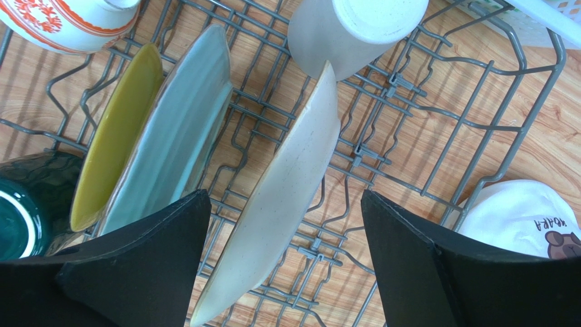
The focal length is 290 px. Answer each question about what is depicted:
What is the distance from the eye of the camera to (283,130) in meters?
0.32

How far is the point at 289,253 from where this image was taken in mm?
341

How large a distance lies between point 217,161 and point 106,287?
10.02 inches

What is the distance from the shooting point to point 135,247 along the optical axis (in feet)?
0.26

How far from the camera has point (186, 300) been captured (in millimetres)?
115

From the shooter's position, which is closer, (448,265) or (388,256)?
(448,265)

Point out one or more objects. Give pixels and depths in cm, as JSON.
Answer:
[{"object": "cream plate", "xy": [286, 184], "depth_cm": 13.3}, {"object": "tall beige cup", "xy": [355, 30], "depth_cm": 17.1}]

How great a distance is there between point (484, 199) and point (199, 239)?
1.058 ft

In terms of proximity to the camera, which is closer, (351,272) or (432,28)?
(432,28)

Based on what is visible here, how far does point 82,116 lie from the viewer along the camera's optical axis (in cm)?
29.0

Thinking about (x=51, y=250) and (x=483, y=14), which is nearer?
(x=51, y=250)

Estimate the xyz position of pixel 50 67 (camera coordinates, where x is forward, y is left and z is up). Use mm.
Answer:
(280, 228, 92)

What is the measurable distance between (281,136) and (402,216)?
22.7 centimetres

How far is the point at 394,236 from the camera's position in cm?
10.4

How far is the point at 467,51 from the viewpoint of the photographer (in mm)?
331

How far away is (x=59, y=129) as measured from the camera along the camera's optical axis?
0.29 meters

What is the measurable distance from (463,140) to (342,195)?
162mm

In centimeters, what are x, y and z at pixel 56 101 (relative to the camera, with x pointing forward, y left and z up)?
(28.3, 22.5, 5.9)
